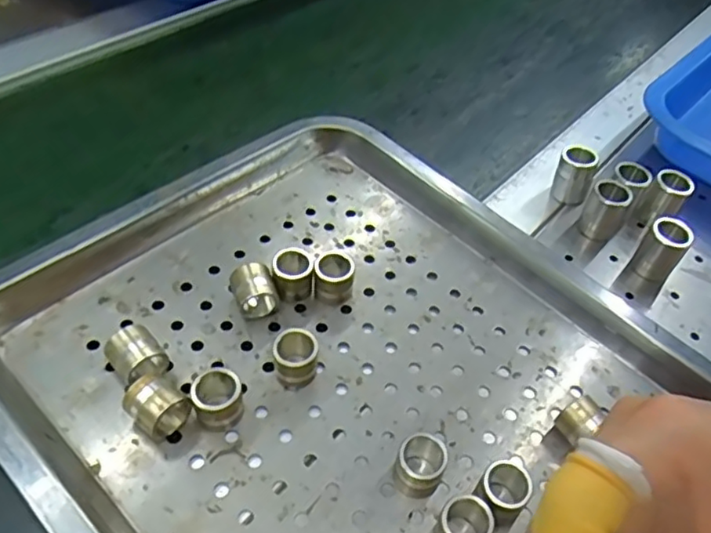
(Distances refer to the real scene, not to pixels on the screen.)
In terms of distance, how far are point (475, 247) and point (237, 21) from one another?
1.049 ft

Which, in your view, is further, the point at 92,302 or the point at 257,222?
the point at 257,222

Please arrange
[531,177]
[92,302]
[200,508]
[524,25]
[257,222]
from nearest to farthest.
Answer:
[200,508], [92,302], [257,222], [531,177], [524,25]

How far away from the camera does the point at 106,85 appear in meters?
0.456

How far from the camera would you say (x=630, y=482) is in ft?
0.520

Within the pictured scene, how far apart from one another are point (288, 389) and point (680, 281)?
23.6cm

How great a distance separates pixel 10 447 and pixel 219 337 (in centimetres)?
9.4

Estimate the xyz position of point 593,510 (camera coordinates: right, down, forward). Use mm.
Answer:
(62, 64, 158)

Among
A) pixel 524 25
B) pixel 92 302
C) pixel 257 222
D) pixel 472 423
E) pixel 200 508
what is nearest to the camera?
pixel 200 508

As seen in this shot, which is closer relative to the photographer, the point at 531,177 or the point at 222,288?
the point at 222,288

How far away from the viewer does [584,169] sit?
37.0 cm

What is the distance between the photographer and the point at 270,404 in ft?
0.926

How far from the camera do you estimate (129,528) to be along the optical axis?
24.3 centimetres

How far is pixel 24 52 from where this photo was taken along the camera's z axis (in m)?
0.473

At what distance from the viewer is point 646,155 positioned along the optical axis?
1.456 feet

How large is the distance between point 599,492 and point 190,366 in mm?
193

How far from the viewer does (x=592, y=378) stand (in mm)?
299

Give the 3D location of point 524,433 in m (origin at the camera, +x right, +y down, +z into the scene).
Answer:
(0.077, 0.077, 0.279)

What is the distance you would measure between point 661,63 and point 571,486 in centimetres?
50.0

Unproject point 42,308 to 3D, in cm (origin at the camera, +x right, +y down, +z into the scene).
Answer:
(-14.7, 2.0, 30.3)

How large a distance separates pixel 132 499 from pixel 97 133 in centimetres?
25.7

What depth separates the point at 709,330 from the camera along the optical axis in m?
0.328

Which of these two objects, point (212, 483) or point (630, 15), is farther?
point (630, 15)
